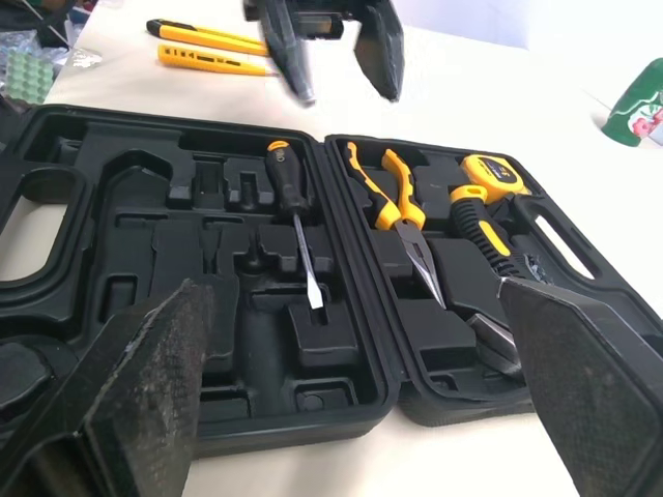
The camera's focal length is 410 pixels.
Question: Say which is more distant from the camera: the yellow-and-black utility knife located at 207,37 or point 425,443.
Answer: yellow-and-black utility knife located at 207,37

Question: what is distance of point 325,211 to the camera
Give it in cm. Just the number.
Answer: 25.8

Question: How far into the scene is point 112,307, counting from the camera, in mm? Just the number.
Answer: 194

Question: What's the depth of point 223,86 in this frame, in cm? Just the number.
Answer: 40.9

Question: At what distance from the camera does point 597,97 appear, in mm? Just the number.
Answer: 701

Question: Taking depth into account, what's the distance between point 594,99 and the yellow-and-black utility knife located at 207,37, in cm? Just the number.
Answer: 63.6

